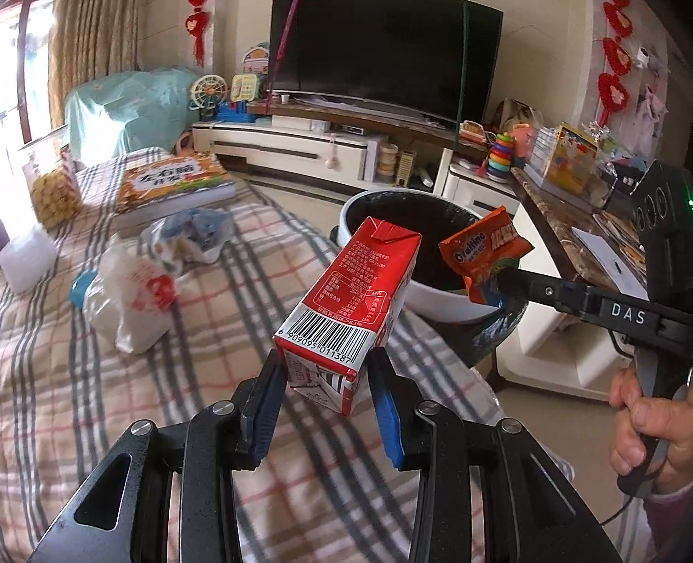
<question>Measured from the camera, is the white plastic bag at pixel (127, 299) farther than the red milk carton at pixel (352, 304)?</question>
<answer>Yes</answer>
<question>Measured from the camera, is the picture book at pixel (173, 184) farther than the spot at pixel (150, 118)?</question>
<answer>No</answer>
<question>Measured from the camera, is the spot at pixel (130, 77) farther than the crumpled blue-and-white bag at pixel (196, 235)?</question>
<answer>Yes</answer>
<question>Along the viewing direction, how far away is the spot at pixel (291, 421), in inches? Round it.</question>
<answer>6 inches</answer>
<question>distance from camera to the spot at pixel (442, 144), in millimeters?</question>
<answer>1144 millimeters</answer>
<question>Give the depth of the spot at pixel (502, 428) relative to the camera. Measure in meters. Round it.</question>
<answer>0.07 meters</answer>
